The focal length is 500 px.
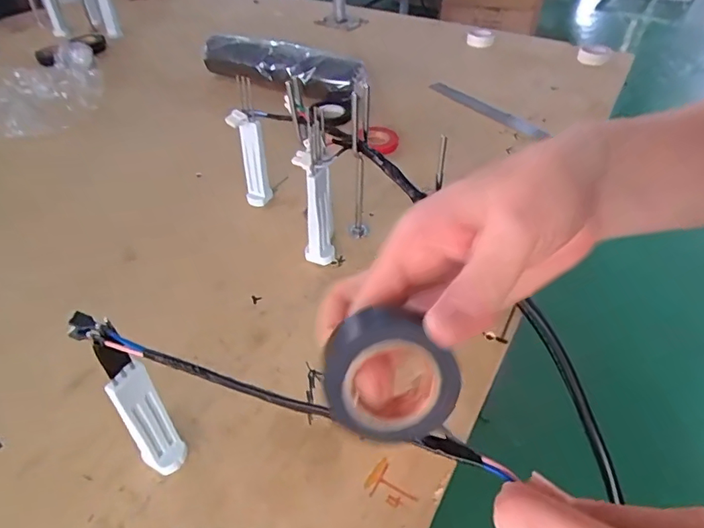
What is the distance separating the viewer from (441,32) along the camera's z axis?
3.511ft

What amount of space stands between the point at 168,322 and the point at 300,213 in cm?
19.5

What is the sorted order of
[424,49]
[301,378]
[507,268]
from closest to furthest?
[507,268], [301,378], [424,49]

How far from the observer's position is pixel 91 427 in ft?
1.191

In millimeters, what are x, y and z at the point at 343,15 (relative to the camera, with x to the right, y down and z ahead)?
(-18, -562, 1132)

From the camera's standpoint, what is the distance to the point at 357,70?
0.728 m

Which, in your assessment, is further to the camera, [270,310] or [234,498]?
[270,310]

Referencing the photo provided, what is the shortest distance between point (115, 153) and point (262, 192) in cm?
34.9

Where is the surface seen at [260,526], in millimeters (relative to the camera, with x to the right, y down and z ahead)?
(-58, 165, 315)

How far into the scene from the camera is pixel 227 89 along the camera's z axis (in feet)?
2.773

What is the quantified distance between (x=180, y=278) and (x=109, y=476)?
7.93 inches

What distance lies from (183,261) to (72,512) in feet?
0.794

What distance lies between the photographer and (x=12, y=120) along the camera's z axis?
0.667 m

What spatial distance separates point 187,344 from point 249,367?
0.057 m

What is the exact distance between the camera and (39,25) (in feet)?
3.619

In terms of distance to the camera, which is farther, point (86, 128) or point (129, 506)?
point (86, 128)

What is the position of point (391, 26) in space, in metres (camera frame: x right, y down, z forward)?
(0.090, -0.541, 1.140)

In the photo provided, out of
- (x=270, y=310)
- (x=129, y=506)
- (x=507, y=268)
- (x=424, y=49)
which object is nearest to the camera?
(x=507, y=268)

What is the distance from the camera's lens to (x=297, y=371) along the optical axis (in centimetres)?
40.3

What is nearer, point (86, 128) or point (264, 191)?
point (264, 191)

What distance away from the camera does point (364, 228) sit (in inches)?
20.88

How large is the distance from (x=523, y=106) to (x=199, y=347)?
59.1 centimetres

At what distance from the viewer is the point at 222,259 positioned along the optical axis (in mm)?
510
